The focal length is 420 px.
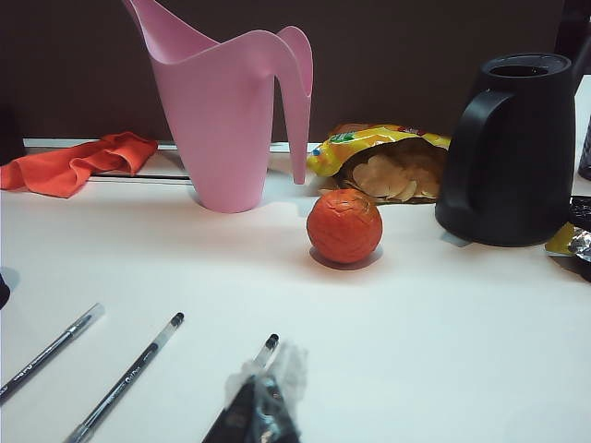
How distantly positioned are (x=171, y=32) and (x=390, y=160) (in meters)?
0.31

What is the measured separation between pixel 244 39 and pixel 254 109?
7.9 centimetres

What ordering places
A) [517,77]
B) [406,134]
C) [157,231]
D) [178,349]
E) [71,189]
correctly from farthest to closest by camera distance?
[71,189]
[406,134]
[157,231]
[517,77]
[178,349]

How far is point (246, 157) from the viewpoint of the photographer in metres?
0.49

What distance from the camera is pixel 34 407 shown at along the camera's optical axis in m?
0.28

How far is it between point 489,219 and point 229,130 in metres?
0.29

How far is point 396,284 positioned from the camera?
1.285 ft

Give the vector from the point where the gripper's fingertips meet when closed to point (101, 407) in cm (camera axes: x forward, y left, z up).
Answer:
(18.5, 12.4, -8.8)

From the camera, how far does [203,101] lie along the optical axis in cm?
44.8

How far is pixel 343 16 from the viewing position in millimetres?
629

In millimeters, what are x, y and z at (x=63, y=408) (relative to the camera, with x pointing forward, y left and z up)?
(284, 160, -127)

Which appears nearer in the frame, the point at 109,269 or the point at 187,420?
the point at 187,420

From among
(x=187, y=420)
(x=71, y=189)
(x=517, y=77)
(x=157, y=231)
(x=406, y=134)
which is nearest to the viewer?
(x=187, y=420)

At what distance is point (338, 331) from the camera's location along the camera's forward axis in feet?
1.11

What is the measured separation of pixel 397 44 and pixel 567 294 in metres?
0.43

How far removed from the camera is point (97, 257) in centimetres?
45.7

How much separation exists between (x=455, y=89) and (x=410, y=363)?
0.49 m

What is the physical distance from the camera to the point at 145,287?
40.5 cm

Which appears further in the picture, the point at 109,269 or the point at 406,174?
the point at 406,174

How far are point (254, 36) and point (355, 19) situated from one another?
11.45 inches

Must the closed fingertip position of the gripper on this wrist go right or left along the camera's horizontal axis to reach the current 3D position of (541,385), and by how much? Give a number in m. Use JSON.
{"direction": "right", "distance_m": 0.172}

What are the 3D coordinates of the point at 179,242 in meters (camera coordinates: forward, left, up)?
(0.481, 0.139, -0.025)

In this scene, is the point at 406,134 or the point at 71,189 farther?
the point at 71,189

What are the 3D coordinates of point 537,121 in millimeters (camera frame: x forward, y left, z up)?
(380, -213, 89)

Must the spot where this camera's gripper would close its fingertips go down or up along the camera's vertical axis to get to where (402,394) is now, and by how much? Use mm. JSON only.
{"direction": "down", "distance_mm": 80}

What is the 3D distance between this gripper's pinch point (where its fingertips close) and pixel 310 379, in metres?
0.22

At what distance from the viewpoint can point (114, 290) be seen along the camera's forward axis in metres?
0.40
